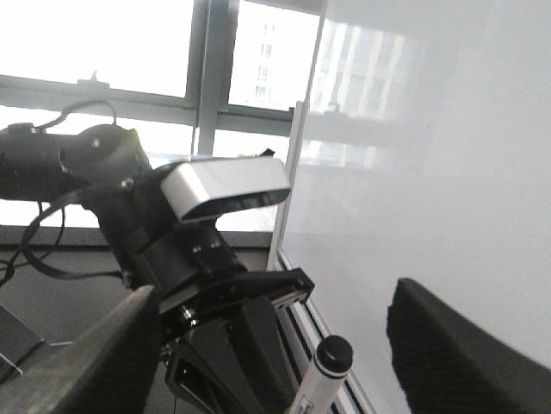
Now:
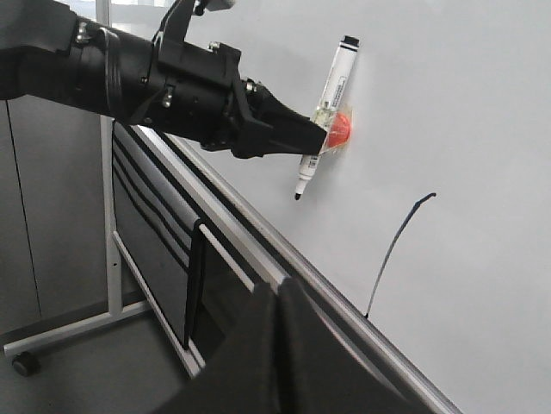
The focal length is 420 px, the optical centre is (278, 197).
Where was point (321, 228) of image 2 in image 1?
out of view
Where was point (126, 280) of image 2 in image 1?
out of view
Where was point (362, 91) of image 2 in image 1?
out of view
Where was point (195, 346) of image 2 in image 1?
out of view
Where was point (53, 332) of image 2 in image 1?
out of view
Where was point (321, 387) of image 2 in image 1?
on the gripper
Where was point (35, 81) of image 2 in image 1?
moved
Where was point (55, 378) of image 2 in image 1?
out of view
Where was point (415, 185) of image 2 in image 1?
out of view
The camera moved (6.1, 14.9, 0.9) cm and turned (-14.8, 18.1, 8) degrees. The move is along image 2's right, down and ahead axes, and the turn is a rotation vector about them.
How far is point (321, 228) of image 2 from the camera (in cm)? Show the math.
Match in image 1: out of view, so can't triangulate
Depth by eye: about 39.9 cm
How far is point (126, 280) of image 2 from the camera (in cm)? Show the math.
Match in image 1: out of view, so can't triangulate
Depth by eye: about 122.0 cm
